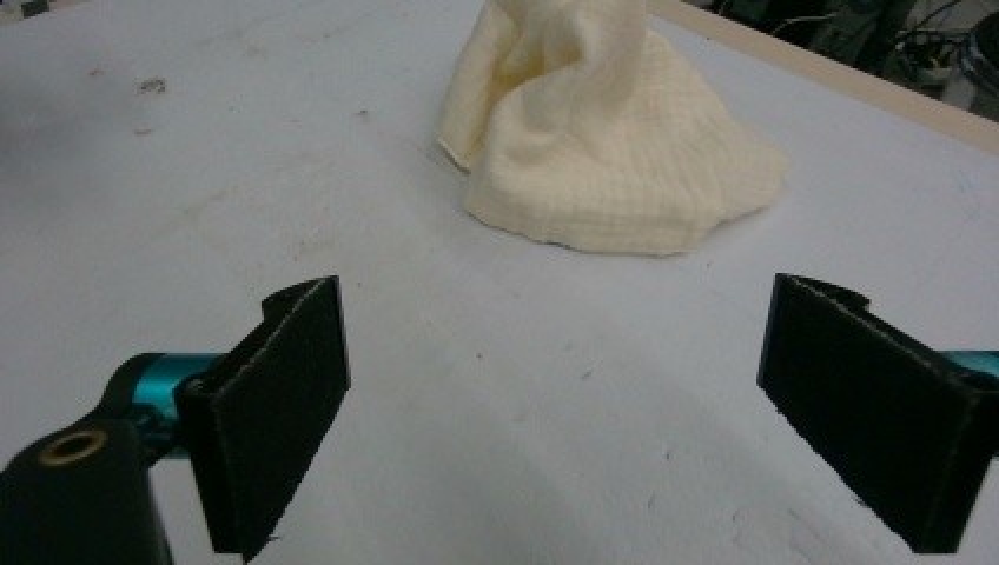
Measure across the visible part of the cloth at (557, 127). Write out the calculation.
Real span ≈ 16.3 cm
Edges: (439, 127), (743, 127)
Apparent span = 743 - 439 = 304 px
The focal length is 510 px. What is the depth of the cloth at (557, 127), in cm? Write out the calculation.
Distance from the camera = focal length × real span / apparent span = 510 × 16.3 / 304 = 27.3 cm
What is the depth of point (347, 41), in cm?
38.6
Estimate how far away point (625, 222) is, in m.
0.238
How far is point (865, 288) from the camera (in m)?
0.233
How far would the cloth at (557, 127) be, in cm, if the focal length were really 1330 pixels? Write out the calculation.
Distance from the camera = focal length × real span / apparent span = 1330 × 16.3 / 304 = 71.3 cm
